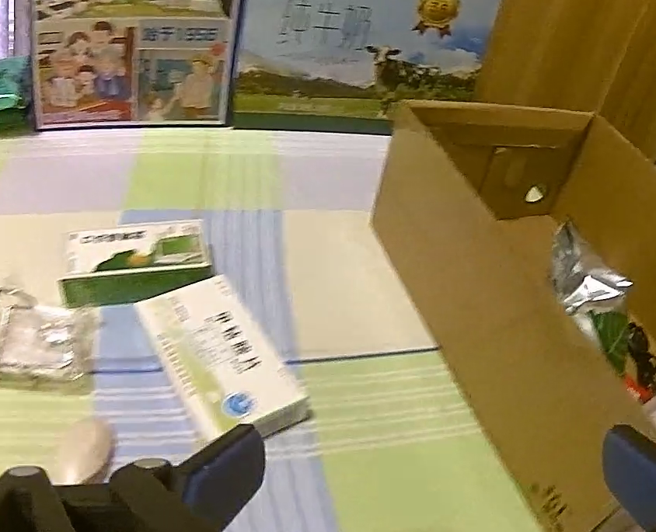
- What's the straight distance from point (316, 323) over to point (618, 172)? I need it in m.
- 0.312 meters
- How distant is point (544, 98) from point (437, 240)? I need it in m.
- 0.558 meters
- Can you tell how far point (437, 240) is from the camera? I need it in m.
- 0.408 meters
- Give me the range from the camera to point (316, 323). I need it in m.
- 0.436 meters
- How far does the camera sit from point (305, 308)? I need it in m.
- 0.446 meters
- Camera-to-point (544, 98) range? I need it in m.
- 0.839 meters
